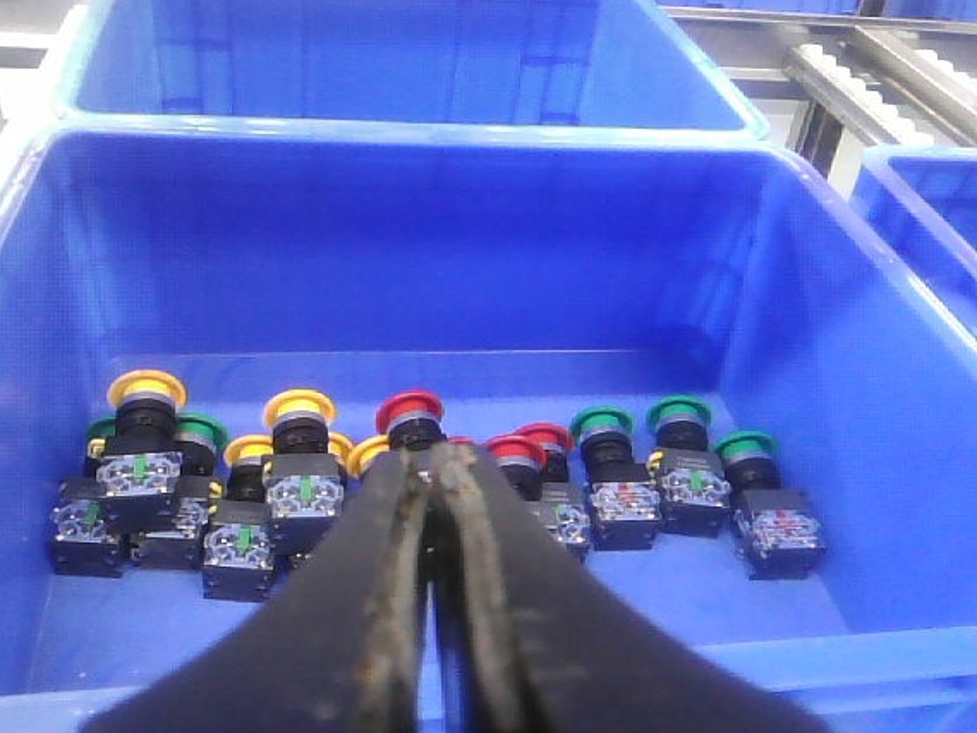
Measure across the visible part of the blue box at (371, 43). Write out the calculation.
Physical size ≈ 43.0 cm
Edges: (84, 25), (715, 65)
Apparent size = √((715 - 84)² + (65 - 25)²) = 632 px
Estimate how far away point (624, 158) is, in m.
0.489
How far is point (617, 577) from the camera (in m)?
0.450
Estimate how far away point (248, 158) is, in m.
0.459
